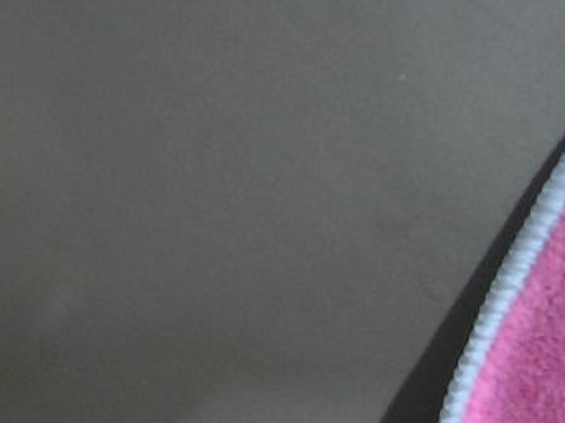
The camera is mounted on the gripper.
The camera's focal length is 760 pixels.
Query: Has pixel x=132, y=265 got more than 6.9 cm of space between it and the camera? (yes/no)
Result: Yes
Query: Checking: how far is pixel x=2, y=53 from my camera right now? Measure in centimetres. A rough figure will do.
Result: 17 cm
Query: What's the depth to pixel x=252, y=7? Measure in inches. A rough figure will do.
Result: 7 in
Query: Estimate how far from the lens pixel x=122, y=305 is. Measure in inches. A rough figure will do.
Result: 7 in
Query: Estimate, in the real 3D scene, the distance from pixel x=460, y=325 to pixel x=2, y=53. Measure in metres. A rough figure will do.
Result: 0.12 m
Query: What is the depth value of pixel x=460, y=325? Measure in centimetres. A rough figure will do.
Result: 17 cm
